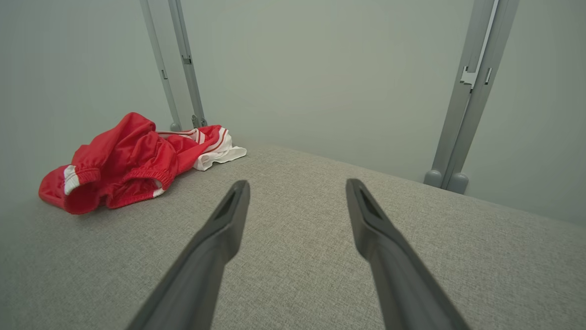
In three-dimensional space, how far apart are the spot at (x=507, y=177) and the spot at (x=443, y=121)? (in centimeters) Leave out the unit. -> 19.2
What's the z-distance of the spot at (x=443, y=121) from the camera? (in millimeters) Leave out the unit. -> 580
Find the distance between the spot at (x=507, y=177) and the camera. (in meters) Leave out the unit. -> 0.559
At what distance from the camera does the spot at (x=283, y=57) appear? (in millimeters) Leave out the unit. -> 752
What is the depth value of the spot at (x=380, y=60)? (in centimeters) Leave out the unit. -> 60.2
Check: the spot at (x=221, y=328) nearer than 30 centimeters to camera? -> Yes
